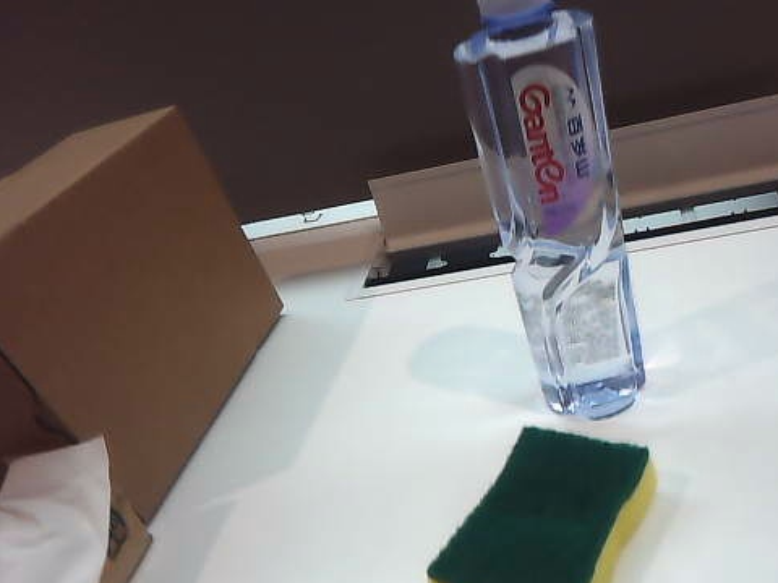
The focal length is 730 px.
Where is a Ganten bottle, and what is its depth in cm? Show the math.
Position in the image: (558, 212)
Edge pixels: (494, 216), (616, 198)
Apparent span = √((616 - 494)² + (216 - 198)²) = 123 px
Actual span ≈ 5.9 cm
Depth = focal length × actual span / apparent span = 730 × 5.9 / 123 = 35.0 cm
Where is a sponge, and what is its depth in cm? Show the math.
Position in the image: (542, 540)
Edge pixels: (480, 501), (617, 565)
Apparent span = √((617 - 480)² + (565 - 501)²) = 151 px
Actual span ≈ 6.9 cm
Depth = focal length × actual span / apparent span = 730 × 6.9 / 151 = 33.4 cm
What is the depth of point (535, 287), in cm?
37.5
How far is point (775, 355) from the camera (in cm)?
42.8
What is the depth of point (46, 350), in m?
0.383
